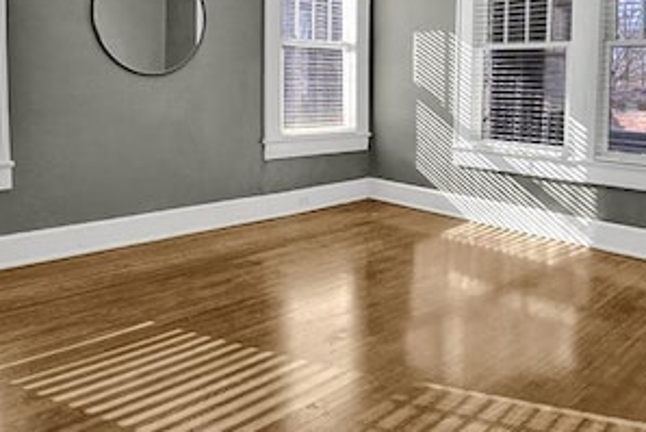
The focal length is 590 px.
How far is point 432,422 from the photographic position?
7.41 feet

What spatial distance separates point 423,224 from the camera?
4.99 m

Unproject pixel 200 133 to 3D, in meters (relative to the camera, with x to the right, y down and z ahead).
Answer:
(-0.94, -0.66, 4.63)

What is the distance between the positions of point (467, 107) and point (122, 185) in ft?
9.11

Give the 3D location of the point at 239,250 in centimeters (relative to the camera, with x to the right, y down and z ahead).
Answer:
(-57, 21, 432)

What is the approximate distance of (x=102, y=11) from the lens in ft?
13.0

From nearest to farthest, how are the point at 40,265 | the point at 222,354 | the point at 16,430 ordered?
the point at 16,430
the point at 222,354
the point at 40,265

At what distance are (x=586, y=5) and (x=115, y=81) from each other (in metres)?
3.36

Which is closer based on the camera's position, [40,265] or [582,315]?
[582,315]

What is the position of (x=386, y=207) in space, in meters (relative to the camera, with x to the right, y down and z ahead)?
(0.62, -0.11, 5.63)

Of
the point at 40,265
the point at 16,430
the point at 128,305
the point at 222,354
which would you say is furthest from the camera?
the point at 40,265

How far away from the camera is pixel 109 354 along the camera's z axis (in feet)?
9.27

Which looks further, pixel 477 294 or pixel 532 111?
pixel 532 111

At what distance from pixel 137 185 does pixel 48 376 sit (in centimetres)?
196

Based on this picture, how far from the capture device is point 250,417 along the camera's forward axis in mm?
2315

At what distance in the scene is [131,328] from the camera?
309 cm

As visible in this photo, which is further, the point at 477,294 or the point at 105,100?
the point at 105,100

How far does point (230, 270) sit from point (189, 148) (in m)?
1.18

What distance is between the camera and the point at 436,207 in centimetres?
537

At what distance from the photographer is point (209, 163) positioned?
4.73m

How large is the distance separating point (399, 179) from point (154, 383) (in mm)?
3549

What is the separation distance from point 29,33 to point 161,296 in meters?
1.85

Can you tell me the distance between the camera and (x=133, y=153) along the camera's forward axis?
4.33 m
